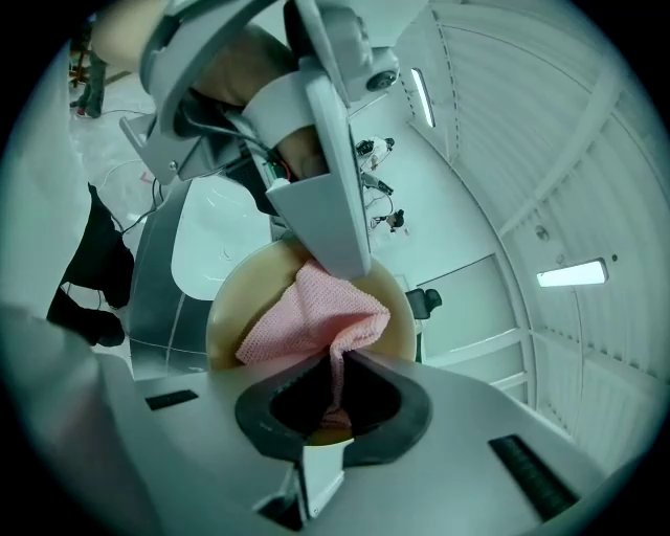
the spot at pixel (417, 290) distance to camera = 2.09 meters.
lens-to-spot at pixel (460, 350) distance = 2.41 meters.
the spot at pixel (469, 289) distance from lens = 2.58 meters.
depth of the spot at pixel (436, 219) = 2.90 meters.
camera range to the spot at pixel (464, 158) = 2.22 meters.
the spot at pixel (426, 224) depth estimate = 3.00 meters.
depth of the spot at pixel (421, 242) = 3.06 meters.
